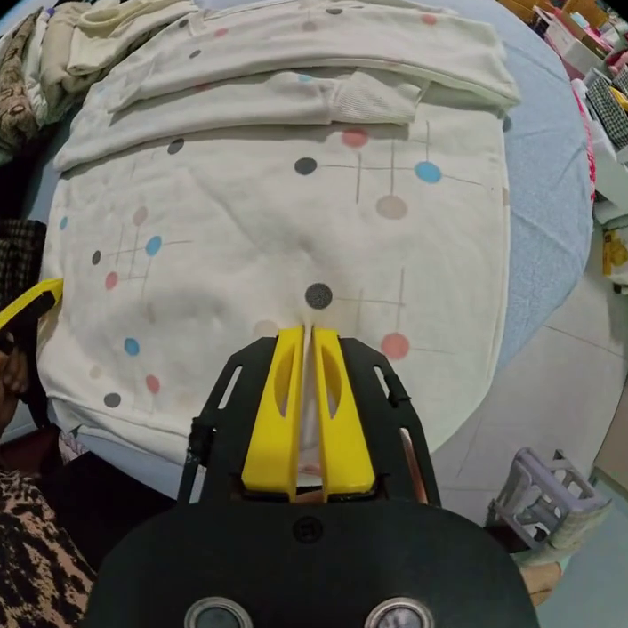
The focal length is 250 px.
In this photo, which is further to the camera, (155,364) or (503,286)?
(155,364)

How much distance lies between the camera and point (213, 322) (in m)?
0.172

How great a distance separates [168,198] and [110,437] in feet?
0.835

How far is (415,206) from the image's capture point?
0.154 m

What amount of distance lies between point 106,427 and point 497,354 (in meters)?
0.340

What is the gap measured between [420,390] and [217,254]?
171 mm

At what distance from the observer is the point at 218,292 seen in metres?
0.171

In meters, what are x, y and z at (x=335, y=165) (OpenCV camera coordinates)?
(0.016, -0.107, 0.164)

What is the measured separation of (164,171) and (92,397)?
8.83 inches

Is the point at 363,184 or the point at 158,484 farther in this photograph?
the point at 158,484

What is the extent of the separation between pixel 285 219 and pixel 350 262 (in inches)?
2.14

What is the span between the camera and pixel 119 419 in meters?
0.171

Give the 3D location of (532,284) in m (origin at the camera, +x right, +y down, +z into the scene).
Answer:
(0.169, -0.029, 0.150)

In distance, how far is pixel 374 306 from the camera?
155 mm

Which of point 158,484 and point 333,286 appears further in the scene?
point 158,484

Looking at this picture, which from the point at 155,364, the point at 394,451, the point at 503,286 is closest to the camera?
the point at 394,451

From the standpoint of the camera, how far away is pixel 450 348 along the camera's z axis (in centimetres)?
14.8

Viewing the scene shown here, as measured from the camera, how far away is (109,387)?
0.614 ft

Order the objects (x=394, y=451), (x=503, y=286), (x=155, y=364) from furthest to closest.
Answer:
(x=155, y=364) → (x=503, y=286) → (x=394, y=451)

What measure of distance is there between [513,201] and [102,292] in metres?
0.373

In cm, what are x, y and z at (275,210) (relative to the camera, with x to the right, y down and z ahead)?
(-2.7, -7.3, 16.8)

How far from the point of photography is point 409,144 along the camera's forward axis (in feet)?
0.507

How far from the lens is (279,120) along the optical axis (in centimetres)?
16.0
